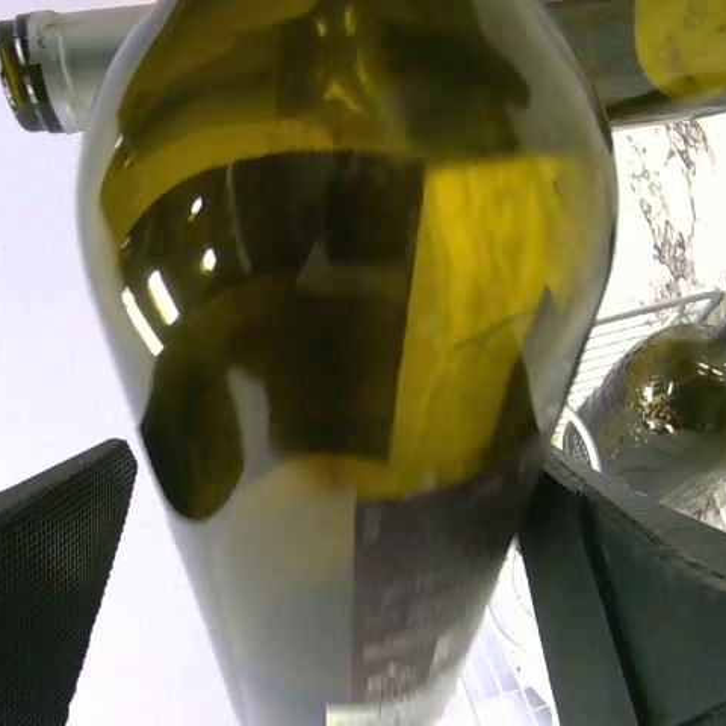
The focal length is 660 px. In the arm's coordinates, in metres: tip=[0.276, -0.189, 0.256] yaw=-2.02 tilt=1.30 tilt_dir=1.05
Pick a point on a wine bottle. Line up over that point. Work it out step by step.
Wine bottle: at (685, 59)
Spot straight below the gripper: right of the image
Error right in the image: about -0.076 m
Error up in the image: about 0.047 m
Image right, in the arm's axes = (cos(yaw), sin(yaw)) = (cos(-2.02), sin(-2.02)) = (-0.434, -0.901)
Image up, in the arm's axes = (-sin(yaw), cos(yaw)) = (0.901, -0.434)
Move = error right * image right + error up * image up = -0.076 * (-0.434, -0.901) + 0.047 * (0.901, -0.434) = (0.075, 0.048) m
Target = tip + move = (0.276, -0.189) + (0.075, 0.048) = (0.351, -0.141) m
Distance to move = sqrt(0.075^2 + 0.048^2) = 0.089 m
Lined up before moving (within 0.02 m)? 0.089 >= 0.02, so no
